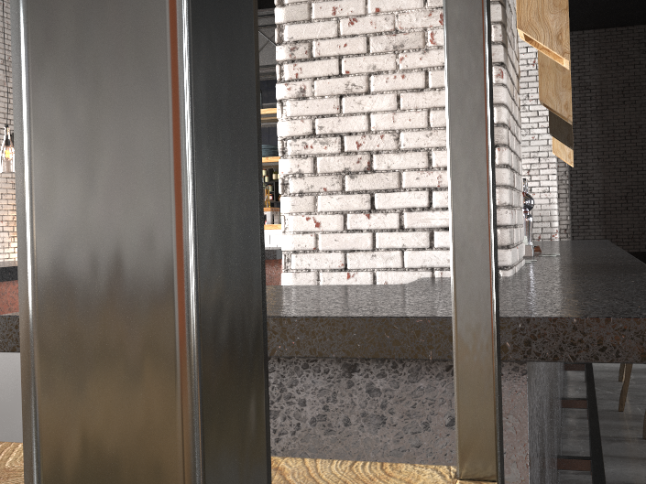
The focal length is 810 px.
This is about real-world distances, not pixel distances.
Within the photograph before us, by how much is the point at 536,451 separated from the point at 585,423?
3.34 metres

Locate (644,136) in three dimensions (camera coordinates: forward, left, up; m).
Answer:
(15.57, -6.23, 2.04)

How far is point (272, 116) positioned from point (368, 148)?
24.0 ft

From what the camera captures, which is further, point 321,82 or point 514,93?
point 514,93

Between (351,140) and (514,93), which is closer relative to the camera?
(351,140)

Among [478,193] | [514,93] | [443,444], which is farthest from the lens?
[514,93]

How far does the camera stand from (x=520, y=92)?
9505 mm

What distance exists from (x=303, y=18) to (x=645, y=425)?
314 centimetres

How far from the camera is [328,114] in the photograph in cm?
289

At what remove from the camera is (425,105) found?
2777 millimetres

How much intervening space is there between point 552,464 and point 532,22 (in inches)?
66.4

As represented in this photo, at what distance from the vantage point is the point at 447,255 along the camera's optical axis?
277 centimetres

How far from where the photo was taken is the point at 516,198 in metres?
3.06

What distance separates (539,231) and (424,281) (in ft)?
23.8

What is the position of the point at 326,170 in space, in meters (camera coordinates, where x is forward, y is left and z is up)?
(2.89, -0.01, 0.26)

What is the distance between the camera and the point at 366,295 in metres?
2.13

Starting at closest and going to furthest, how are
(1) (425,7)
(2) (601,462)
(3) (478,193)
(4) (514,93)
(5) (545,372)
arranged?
(3) (478,193)
(5) (545,372)
(1) (425,7)
(4) (514,93)
(2) (601,462)

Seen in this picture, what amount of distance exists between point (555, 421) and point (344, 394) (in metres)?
1.94

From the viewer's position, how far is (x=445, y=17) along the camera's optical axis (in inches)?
27.9

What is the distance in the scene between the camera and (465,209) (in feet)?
2.32

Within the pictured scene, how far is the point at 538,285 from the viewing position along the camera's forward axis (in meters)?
2.28

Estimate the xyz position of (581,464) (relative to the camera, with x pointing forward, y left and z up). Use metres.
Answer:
(3.44, -1.09, -0.94)
